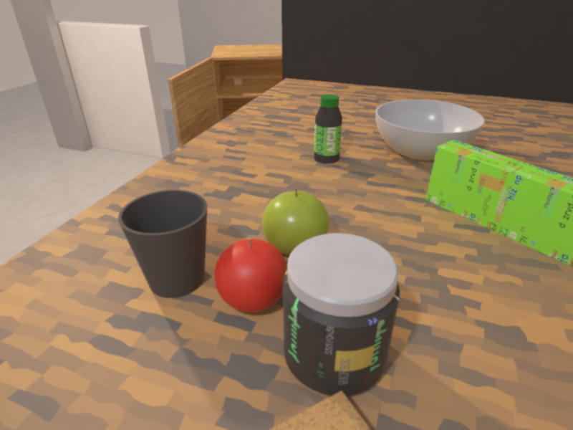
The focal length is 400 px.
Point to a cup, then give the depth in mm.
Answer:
[169,251], 365 mm

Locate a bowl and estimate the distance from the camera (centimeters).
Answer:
(425, 121), 76.3 centimeters

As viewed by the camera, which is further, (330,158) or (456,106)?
(456,106)

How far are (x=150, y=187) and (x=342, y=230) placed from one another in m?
0.302

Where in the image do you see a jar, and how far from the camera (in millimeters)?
(339,312), 265 millimeters

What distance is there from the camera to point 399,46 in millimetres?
1033

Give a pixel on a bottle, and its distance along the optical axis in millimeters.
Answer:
(328,130), 646 millimeters

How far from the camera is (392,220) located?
20.81 inches

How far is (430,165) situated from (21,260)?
1.977 feet

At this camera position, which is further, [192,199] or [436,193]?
[436,193]

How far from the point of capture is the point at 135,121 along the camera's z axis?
2.740 m

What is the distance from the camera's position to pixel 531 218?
0.463 m

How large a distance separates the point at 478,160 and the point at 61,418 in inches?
19.66

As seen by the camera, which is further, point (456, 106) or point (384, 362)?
point (456, 106)

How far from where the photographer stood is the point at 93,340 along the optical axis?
1.188 ft

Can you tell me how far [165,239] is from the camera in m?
0.355

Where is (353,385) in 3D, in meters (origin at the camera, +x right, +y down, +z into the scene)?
(0.051, 0.129, 0.302)

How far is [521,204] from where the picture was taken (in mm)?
467

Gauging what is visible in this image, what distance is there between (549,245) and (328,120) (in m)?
0.350

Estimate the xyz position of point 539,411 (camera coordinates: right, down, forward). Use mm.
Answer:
(192, 149, 303)

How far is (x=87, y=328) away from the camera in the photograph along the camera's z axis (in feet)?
1.226
